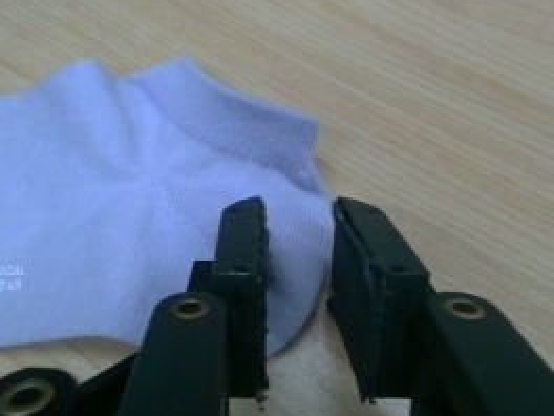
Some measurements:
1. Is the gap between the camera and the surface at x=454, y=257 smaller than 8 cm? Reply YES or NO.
NO
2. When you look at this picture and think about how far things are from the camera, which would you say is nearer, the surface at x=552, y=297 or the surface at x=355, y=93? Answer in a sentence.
Depth-wise, of the surface at x=552, y=297 and the surface at x=355, y=93, the nearer is the surface at x=552, y=297.
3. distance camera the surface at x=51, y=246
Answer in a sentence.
Measured from the camera, the surface at x=51, y=246 is 9.8 cm away.
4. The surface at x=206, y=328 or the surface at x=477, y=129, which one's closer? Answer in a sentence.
Out of the surface at x=477, y=129 and the surface at x=206, y=328, closest to the camera is the surface at x=206, y=328.
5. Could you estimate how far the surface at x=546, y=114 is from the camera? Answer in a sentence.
The range from the camera to the surface at x=546, y=114 is 13.9 cm.
